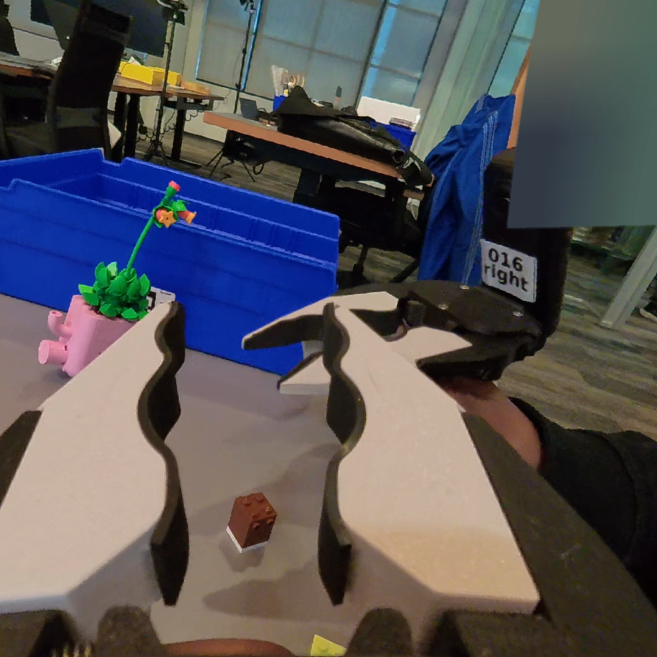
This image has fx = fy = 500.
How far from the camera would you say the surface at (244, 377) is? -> 396 mm
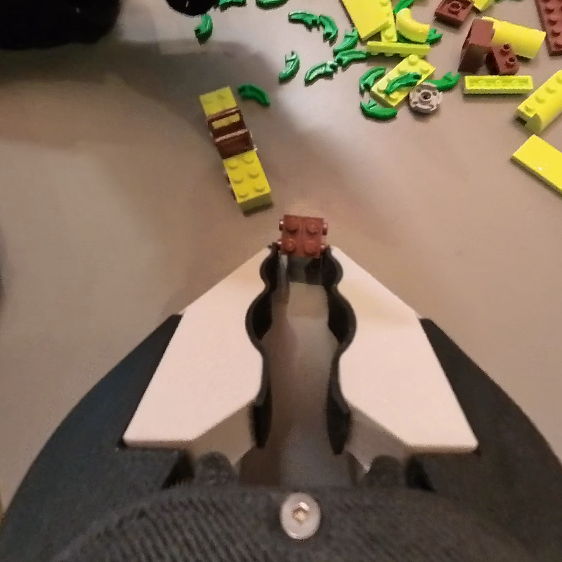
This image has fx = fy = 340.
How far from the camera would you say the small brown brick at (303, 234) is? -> 138 mm
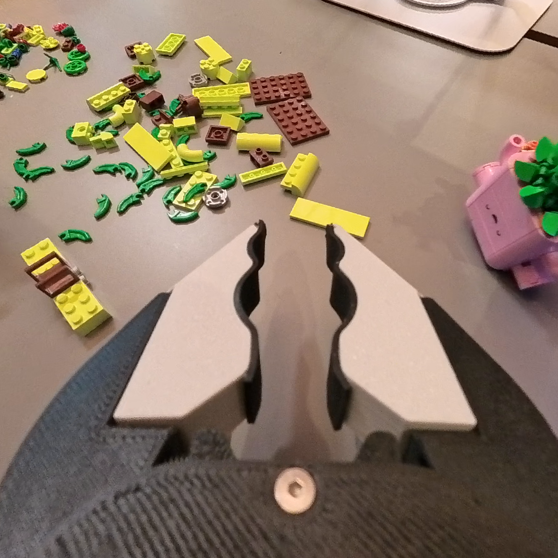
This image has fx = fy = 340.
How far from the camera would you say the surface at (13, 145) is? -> 258 mm
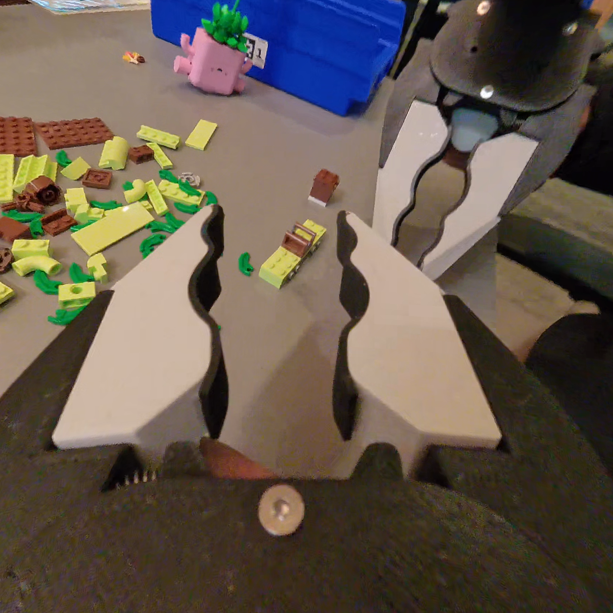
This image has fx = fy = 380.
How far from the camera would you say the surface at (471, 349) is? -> 82 mm
